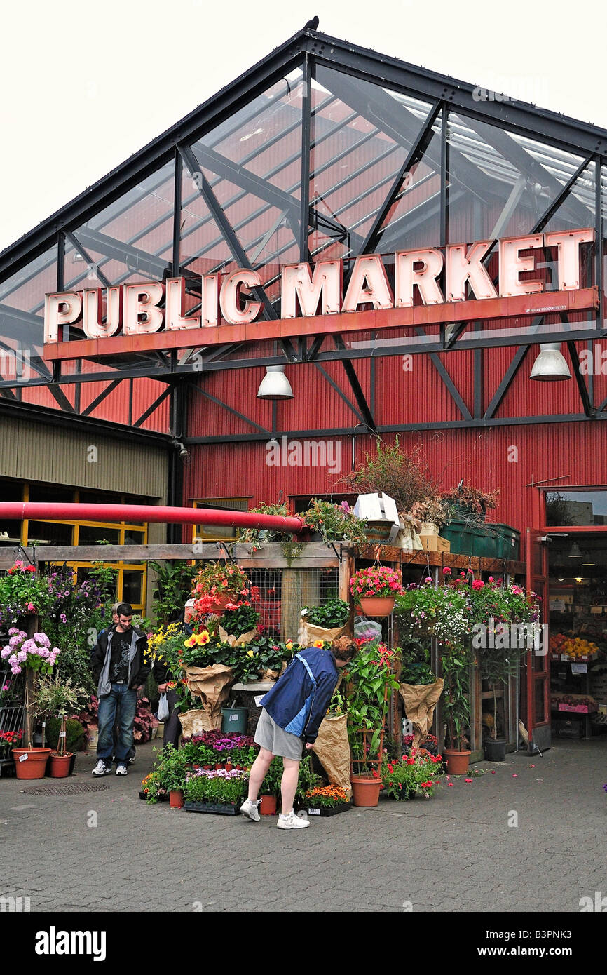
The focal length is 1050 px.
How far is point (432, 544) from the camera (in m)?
12.04
